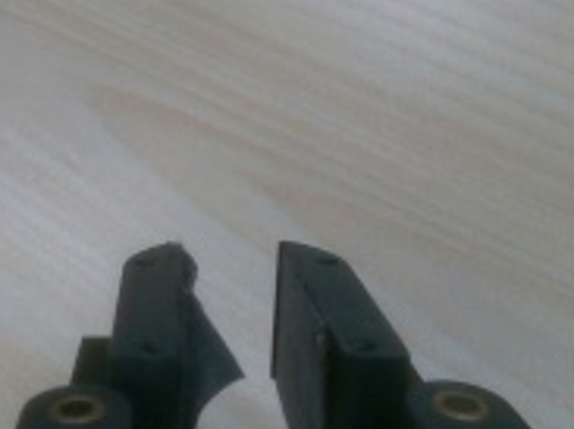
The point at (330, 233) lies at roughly 0.16m from the camera.
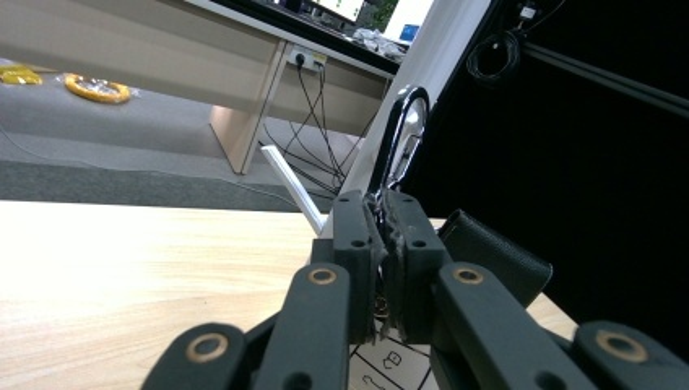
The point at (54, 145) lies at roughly 1.23m from the camera.
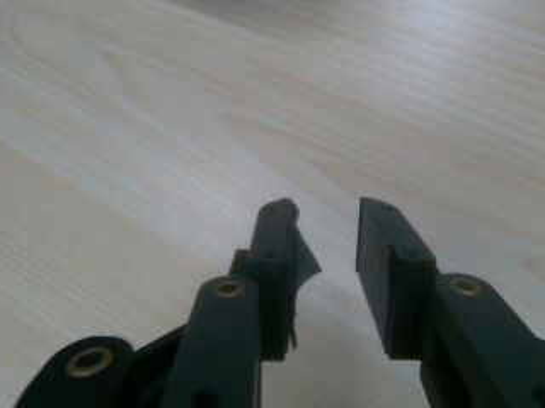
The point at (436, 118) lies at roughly 0.17m from the camera.
